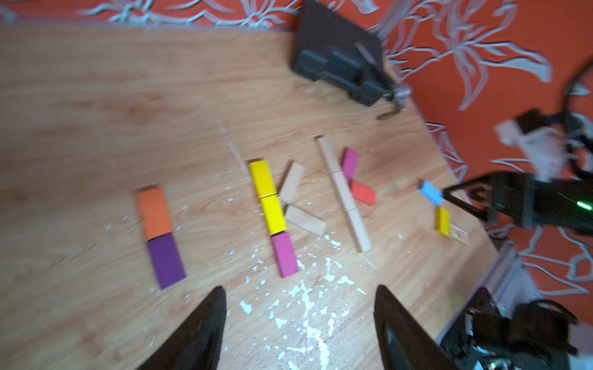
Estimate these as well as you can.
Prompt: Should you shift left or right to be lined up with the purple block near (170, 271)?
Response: left

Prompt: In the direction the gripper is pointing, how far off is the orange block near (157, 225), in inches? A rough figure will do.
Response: 6 inches

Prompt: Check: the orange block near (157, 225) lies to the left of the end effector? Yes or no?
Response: yes

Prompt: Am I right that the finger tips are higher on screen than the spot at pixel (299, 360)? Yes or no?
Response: yes

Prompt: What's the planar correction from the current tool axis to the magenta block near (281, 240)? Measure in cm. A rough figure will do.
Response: 3 centimetres left and 14 centimetres down

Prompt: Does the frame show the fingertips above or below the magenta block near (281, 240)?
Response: below

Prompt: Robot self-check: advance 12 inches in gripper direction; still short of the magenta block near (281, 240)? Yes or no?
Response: no

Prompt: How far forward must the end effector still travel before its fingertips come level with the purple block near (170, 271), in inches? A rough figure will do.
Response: 5 inches

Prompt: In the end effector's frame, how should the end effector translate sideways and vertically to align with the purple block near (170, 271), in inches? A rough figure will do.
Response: 6 inches left and 5 inches down

